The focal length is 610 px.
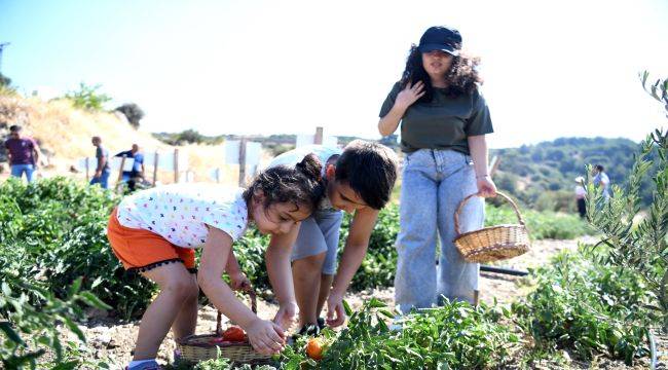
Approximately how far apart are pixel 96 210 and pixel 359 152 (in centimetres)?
283

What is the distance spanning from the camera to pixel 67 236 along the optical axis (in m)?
3.45

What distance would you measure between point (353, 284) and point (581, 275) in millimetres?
1655

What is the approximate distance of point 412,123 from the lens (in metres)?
3.28

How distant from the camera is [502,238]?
3.05m

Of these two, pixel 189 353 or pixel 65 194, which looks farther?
pixel 65 194

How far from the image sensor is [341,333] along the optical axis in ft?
7.09

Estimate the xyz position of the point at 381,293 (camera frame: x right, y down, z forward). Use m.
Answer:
(0.35, 0.80, 4.50)

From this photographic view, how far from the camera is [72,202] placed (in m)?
5.09

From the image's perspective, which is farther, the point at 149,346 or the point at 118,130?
the point at 118,130

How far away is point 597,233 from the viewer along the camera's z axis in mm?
1939

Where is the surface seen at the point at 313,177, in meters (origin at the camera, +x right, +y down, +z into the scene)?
(-0.08, -0.03, 2.39)

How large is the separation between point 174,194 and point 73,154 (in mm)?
19826

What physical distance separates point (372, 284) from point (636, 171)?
9.68 ft

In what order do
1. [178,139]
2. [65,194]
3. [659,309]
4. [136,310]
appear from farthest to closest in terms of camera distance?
[178,139] > [65,194] > [136,310] > [659,309]

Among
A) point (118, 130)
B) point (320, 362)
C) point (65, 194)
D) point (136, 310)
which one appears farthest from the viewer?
point (118, 130)

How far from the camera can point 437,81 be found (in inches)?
129

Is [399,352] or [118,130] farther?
[118,130]

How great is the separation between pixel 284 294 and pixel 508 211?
964cm

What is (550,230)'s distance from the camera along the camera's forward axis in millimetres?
11383

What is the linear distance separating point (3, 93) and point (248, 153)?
56.2ft

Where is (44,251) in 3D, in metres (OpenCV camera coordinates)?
(-1.66, 0.38, 3.49)

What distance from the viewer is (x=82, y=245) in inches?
130
